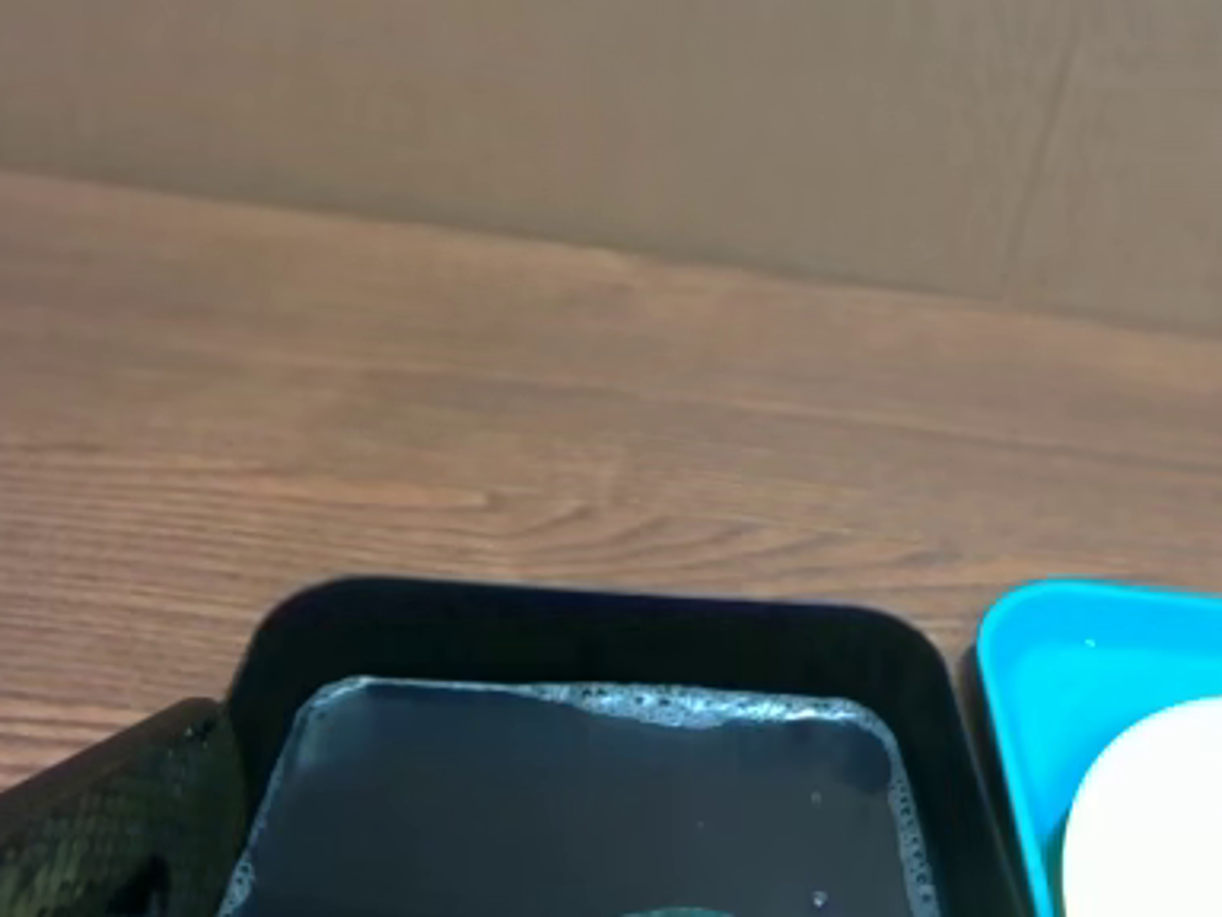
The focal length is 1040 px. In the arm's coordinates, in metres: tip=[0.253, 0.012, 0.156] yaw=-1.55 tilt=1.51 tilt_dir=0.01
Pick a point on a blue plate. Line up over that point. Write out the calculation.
Blue plate: pixel (1099, 654)
Spot straight below the gripper: below the image
Offset right in the image ≈ 0.150 m
Offset up in the image ≈ 0.204 m
Image right, in the arm's axes = (cos(yaw), sin(yaw)) = (cos(-1.55), sin(-1.55)) = (0.021, -1.000)
Image up, in the arm's axes = (-sin(yaw), cos(yaw)) = (1.000, 0.021)
Move = offset right × image right + offset up × image up = 0.150 × (0.021, -1.000) + 0.204 × (1.000, 0.021) = (0.207, -0.146) m
Target = tip + move = (0.253, 0.012) + (0.207, -0.146) = (0.460, -0.134) m
Length of the move = √(0.207² + (-0.146)²) = 0.253 m
Lined up to begin with (within 0.02 m)? 0.253 ≥ 0.02, so no
